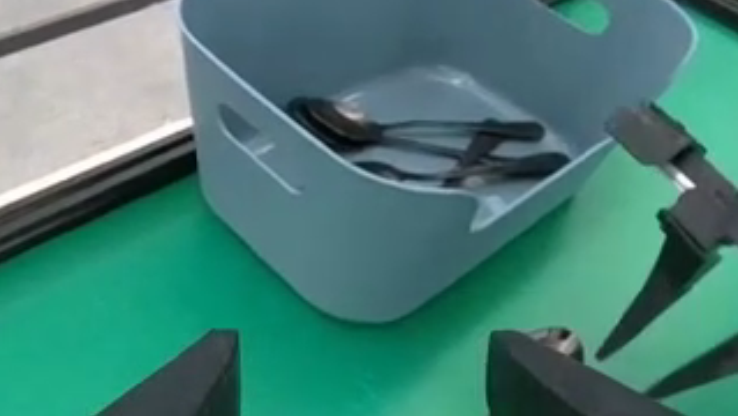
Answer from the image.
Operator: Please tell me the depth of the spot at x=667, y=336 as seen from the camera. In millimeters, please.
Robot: 432 millimeters
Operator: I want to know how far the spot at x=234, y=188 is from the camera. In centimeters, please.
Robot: 38.0 centimeters
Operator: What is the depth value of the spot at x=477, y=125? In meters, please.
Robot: 0.512 meters
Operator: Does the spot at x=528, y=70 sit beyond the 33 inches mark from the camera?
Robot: No
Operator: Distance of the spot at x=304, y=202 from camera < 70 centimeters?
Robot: Yes
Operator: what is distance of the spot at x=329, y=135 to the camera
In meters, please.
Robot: 0.467 meters
